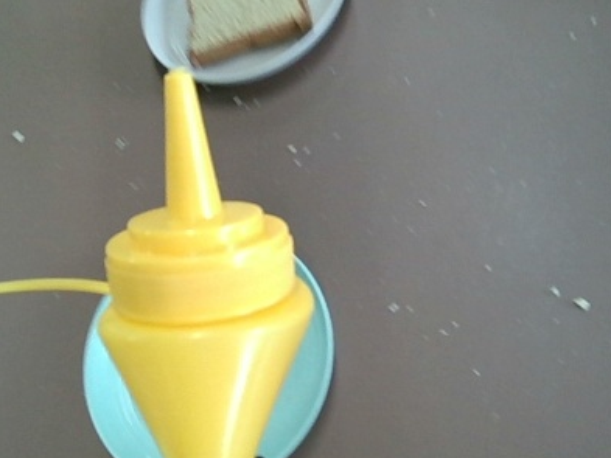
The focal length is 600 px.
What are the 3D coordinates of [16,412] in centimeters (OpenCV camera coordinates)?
(-24.4, 15.5, 48.4)

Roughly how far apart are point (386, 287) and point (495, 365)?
91mm

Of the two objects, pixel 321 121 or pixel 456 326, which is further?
pixel 321 121

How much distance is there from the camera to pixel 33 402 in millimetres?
483

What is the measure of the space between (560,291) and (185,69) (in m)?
0.363

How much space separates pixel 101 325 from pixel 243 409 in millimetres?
35

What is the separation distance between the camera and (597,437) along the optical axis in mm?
365

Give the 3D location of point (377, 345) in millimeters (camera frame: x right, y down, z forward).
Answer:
(50, 83, 424)

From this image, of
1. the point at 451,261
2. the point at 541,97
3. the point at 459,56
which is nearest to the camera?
the point at 451,261

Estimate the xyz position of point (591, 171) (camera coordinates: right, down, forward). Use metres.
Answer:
(0.198, -0.039, 0.430)

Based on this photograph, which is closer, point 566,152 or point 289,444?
point 289,444

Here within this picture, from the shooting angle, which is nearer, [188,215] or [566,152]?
[188,215]

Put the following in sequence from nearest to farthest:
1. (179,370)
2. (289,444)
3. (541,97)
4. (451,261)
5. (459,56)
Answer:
(179,370), (289,444), (451,261), (541,97), (459,56)

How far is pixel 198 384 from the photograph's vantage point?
11.8 cm

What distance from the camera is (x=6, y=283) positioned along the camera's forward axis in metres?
0.537

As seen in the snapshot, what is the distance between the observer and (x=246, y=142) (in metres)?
0.521

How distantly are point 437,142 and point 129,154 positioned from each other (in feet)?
0.901

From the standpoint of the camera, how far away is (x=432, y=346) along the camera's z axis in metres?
0.413

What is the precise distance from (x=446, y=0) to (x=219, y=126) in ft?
0.711

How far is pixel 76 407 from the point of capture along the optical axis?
1.544 ft

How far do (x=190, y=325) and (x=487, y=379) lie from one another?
32.0 centimetres

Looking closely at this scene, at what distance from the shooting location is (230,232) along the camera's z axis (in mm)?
121

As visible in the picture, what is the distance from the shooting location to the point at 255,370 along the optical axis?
0.396ft
